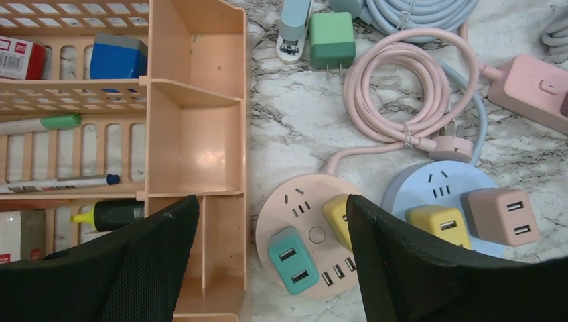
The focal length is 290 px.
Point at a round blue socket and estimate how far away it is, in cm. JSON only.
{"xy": [433, 184], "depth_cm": 25.9}
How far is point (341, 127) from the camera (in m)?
0.291
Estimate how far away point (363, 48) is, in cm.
29.7
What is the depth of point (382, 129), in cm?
27.2
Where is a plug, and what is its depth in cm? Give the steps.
Position in the image: (498, 208)
Opposite edges: (492, 188), (507, 245)
Size in the image = √((507 − 492)² + (245 − 188)²) = 59 px
True size ≈ 4.3 cm
Depth = focal length × true size / size in the image = 290 × 4.3 / 59 = 21.1 cm
